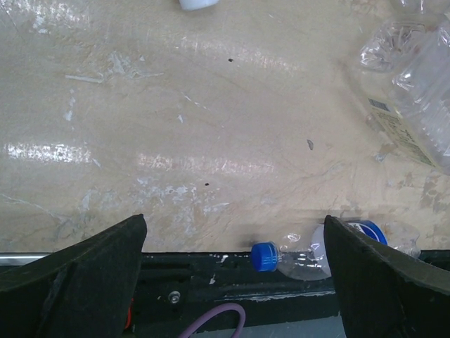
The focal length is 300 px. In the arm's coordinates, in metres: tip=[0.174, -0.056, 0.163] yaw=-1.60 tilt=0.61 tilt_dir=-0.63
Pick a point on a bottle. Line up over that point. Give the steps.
Bottle: at (425, 101)
Going straight down, the gripper lands at: (179, 144)
Gap right in the picture ≈ 0.214 m
Gap up in the picture ≈ 0.042 m
Picture right, in the arm's axes = (cos(yaw), sin(yaw)) = (cos(-1.60), sin(-1.60)) = (-0.029, -1.000)
Picture up, in the arm's axes = (-sin(yaw), cos(yaw)) = (1.000, -0.029)
Move = gap right × picture right + gap up × picture up = 0.214 × (-0.029, -1.000) + 0.042 × (1.000, -0.029) = (0.036, -0.215) m
New position = tip + move = (0.174, -0.056) + (0.036, -0.215) = (0.210, -0.271) m
Length of the move = √(0.036² + (-0.215)²) = 0.218 m
Already lined up (within 0.02 m)? 0.218 ≥ 0.02, so no
